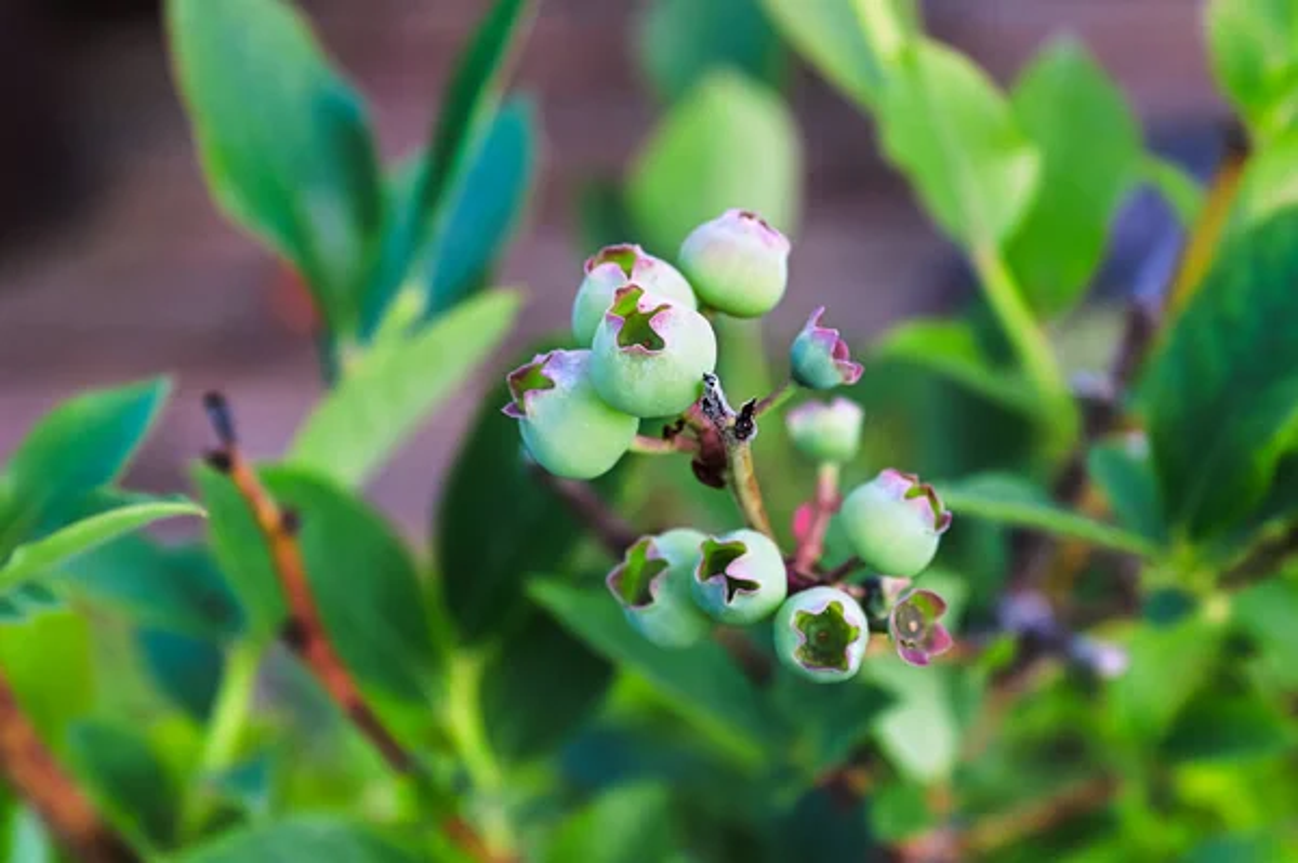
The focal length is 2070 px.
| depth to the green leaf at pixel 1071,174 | 24.4 cm. |
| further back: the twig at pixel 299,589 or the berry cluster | The twig. |
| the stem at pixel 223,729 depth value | 23.2 cm. |
